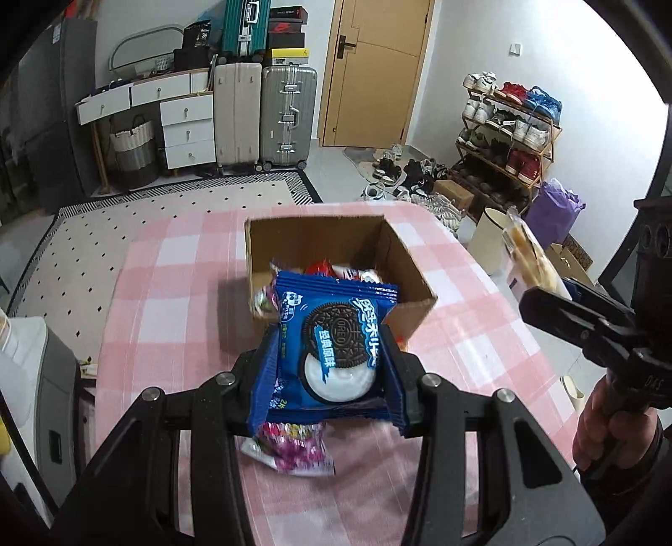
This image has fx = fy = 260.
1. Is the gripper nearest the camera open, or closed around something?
Closed around a blue packet
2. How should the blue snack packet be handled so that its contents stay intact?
Hold it gently by its sides without squeezing hard, so that the cookies inside don't get crushed.
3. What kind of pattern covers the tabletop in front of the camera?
The tabletop is covered with a pink and white checked pattern.
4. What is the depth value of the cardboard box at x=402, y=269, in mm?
Roughly 332 mm.
